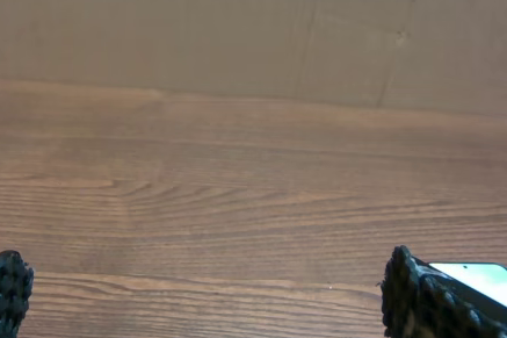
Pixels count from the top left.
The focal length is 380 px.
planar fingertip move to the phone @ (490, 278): 23cm to the right / 17cm down.
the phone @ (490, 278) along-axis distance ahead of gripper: 16cm.
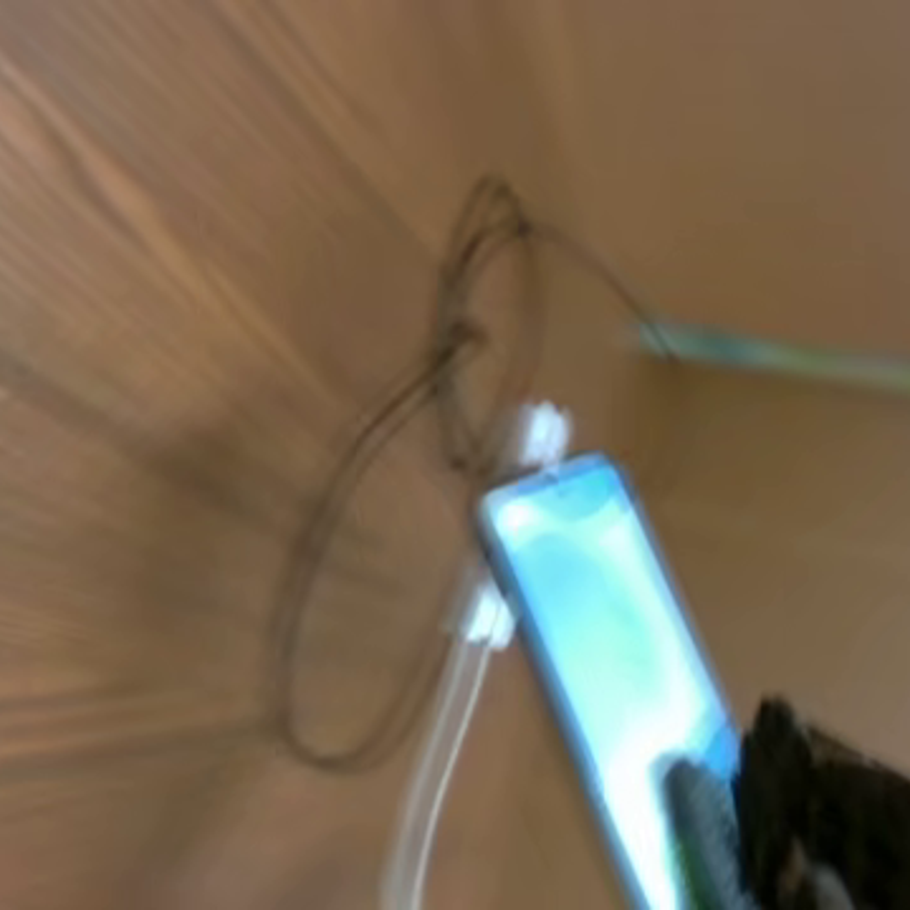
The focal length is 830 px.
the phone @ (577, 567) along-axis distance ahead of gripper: 16cm.
